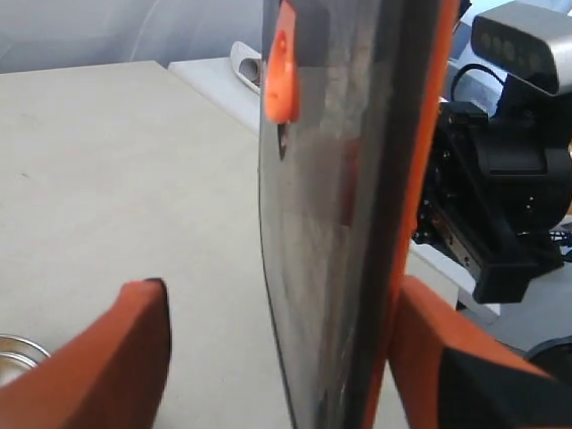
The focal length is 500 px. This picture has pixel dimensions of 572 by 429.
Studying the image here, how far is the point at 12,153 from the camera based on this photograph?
560mm

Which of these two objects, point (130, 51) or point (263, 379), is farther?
point (130, 51)

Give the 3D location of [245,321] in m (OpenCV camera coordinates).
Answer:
(-0.044, 0.116, 0.552)

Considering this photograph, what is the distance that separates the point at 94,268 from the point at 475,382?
47.4 cm

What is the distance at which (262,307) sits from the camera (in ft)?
1.924

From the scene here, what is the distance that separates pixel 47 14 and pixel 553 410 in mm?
845

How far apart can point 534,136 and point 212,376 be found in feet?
1.134

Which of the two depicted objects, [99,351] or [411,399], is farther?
[411,399]

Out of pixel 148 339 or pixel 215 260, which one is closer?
pixel 148 339

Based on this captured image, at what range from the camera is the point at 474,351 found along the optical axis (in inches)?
3.33

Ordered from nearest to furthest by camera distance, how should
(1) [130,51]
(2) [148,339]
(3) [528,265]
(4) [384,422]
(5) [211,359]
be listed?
1. (2) [148,339]
2. (3) [528,265]
3. (5) [211,359]
4. (4) [384,422]
5. (1) [130,51]

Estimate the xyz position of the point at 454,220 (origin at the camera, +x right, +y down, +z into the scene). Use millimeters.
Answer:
(88, 3, 265)

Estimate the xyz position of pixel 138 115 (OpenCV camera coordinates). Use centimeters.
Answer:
(-23.4, -15.6, 77.8)

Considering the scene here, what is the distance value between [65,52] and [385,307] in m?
0.876

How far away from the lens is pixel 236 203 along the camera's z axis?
726 millimetres

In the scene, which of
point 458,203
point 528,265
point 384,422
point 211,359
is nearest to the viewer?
point 528,265

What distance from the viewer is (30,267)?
45.8cm

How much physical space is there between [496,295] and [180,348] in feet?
1.065

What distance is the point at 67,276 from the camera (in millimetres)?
472

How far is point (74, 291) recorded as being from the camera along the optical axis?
0.463 m

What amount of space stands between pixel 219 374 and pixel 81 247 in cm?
18.9

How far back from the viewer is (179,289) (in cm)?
53.7

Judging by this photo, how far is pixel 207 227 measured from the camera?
25.41 inches
